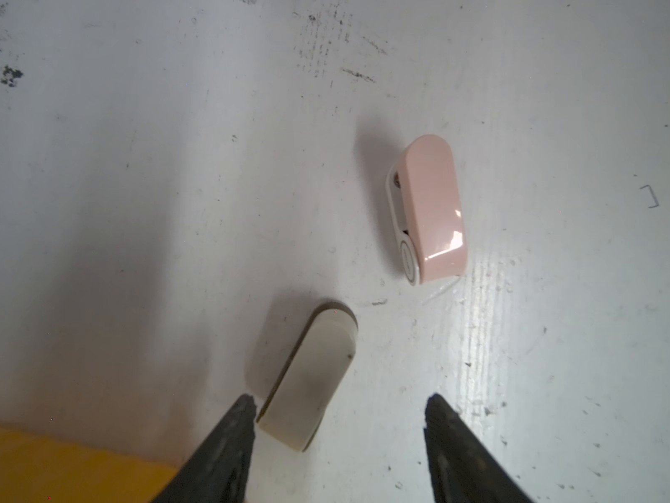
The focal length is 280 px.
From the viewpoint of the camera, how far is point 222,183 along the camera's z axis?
16.5 centimetres

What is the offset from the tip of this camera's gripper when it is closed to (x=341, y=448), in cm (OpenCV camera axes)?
(0.3, 5.0, 6.0)

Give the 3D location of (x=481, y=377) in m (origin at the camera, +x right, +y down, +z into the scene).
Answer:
(0.081, 0.065, 0.157)

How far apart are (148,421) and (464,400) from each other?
0.565ft

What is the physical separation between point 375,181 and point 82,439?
0.679ft

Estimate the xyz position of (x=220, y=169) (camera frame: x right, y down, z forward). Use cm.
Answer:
(-6.7, -4.5, 16.5)

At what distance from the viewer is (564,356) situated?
0.516ft

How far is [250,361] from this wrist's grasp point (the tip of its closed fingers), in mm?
79

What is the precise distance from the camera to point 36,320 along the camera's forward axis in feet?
0.53

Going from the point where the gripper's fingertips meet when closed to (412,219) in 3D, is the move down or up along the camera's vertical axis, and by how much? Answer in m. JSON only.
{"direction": "up", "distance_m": 0.063}

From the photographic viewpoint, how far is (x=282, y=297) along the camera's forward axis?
160 millimetres

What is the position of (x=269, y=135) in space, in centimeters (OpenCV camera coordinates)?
(-3.9, -6.4, 16.6)

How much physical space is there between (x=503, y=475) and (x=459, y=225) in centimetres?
9.0

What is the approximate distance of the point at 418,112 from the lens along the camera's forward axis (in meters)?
0.17

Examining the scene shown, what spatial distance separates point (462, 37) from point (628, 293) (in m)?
0.17

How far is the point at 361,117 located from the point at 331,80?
28mm

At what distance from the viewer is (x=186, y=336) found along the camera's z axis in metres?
0.16

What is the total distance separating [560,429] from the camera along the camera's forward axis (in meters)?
0.15

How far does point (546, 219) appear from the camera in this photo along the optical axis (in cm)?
16.2

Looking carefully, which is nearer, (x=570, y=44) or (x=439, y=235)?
(x=439, y=235)

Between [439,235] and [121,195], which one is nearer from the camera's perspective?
[439,235]

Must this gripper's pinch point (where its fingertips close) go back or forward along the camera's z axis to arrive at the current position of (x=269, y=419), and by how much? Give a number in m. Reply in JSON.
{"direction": "forward", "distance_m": 0.030}

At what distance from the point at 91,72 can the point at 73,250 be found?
0.329 ft

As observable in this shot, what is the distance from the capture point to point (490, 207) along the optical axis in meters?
0.16
